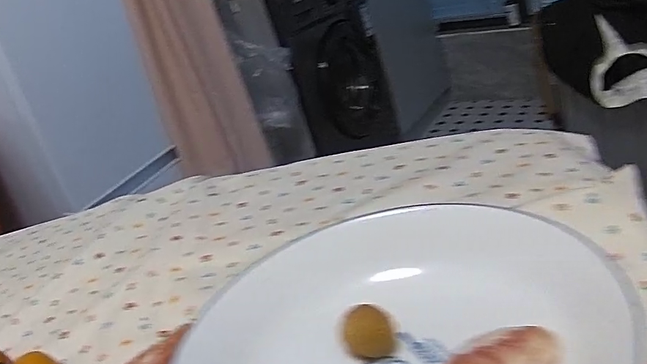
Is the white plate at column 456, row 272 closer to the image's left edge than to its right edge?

no

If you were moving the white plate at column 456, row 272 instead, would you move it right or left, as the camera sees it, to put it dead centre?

left

